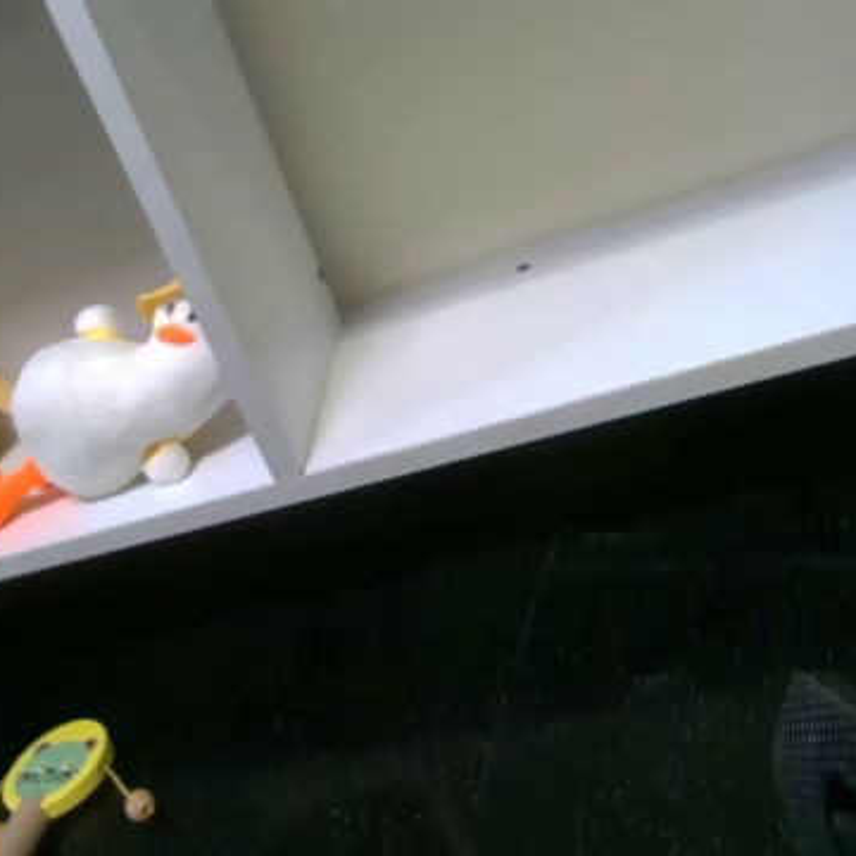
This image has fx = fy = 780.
Prompt: After spinning the image a full circle, would the white plush duck lie left or right of centre?
Response: Left.

Prompt: During a left-to-right gripper sweep in the camera's view, is the white plush duck reached before or after the gripper's present spot?
Response: Before.

